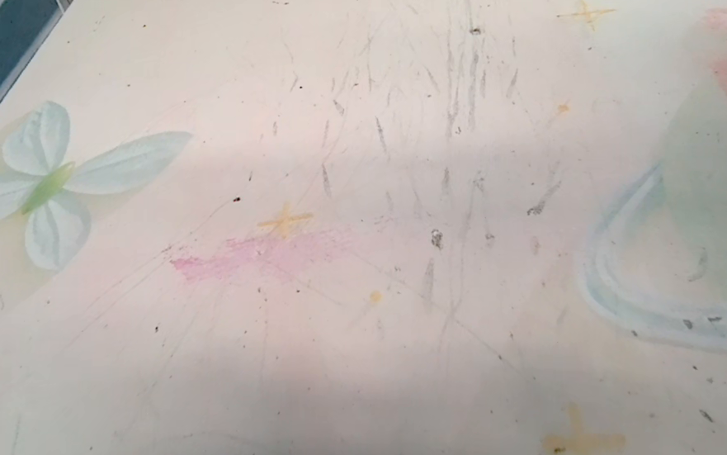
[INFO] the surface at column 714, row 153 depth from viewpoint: 23.0 cm
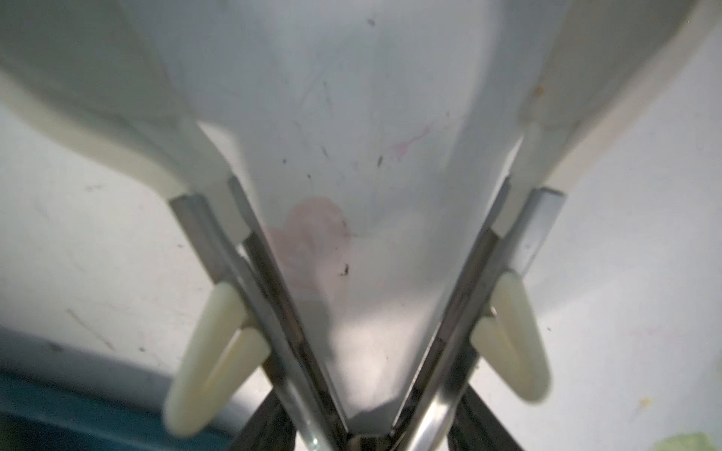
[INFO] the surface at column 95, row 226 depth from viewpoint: 7.2 cm
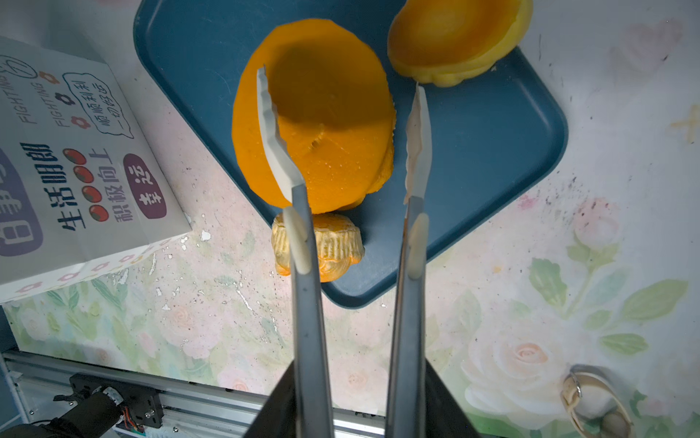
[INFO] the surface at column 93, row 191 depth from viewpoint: 23.2 cm
